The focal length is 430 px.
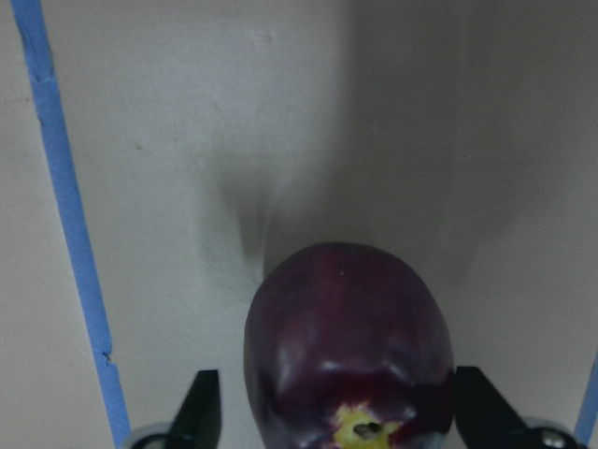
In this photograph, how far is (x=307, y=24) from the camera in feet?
0.493

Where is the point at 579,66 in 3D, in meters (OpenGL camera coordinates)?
(0.102, 0.058, -0.157)

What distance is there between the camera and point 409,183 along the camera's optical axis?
0.173m

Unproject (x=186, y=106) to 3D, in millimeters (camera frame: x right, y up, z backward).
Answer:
(-42, 44, -160)

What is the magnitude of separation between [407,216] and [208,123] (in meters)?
0.087

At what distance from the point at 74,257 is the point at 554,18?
0.206 meters

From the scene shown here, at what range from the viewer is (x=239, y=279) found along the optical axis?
0.188 metres

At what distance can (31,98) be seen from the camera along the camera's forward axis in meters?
0.157

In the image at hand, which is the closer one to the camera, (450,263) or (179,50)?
(179,50)

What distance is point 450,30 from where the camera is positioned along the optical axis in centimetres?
15.2

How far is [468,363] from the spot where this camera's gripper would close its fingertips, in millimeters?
83

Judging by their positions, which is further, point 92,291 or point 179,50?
point 92,291

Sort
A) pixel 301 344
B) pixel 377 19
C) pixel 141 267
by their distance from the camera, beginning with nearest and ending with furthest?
1. pixel 301 344
2. pixel 377 19
3. pixel 141 267

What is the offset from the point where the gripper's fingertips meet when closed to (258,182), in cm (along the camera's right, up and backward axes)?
(-3.0, 7.5, -1.1)

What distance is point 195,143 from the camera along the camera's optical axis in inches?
6.50

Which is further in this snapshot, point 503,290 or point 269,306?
point 503,290

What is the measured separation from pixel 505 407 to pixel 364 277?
53 millimetres

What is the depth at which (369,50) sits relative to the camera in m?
0.154

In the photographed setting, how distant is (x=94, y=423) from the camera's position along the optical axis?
217 mm

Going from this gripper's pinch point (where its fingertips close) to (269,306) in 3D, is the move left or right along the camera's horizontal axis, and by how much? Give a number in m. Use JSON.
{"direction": "left", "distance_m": 0.023}

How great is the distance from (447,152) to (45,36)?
151 millimetres

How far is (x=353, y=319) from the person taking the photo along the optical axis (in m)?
0.126

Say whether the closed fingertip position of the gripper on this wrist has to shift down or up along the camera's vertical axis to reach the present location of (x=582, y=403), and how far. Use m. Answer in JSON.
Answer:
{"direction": "down", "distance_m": 0.033}

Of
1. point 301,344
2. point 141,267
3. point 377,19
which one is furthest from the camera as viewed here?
point 141,267

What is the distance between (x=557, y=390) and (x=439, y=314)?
118mm

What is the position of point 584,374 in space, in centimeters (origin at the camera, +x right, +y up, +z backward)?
(13.9, -7.3, -21.2)

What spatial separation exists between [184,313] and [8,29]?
12.6cm
